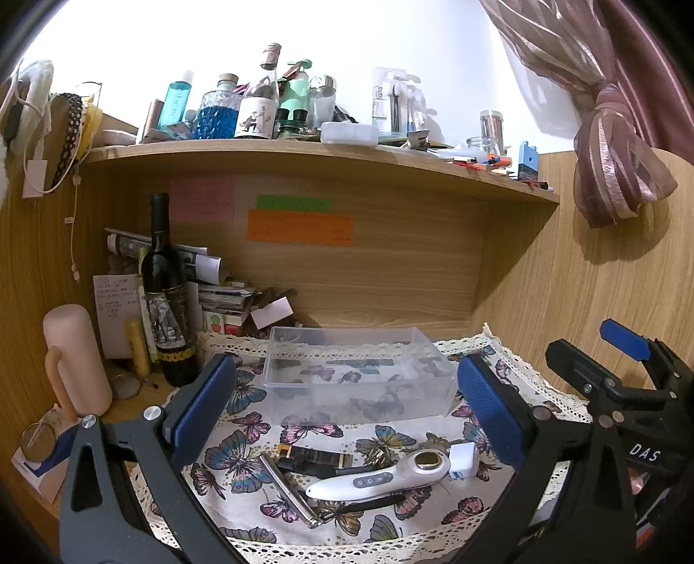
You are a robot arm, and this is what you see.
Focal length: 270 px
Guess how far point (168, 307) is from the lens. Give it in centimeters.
30.7
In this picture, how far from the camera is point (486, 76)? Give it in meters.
0.478
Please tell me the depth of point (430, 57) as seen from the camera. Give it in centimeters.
45.1
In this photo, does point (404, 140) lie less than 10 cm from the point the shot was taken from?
No
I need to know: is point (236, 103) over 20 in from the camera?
No
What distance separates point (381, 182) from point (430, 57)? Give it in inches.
14.9
